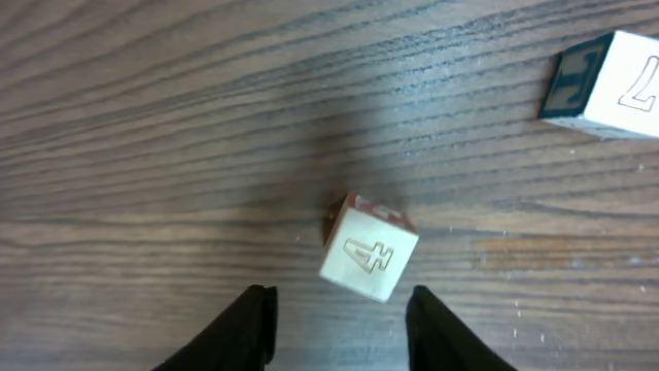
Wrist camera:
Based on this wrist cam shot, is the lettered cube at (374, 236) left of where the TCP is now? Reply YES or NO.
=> NO.
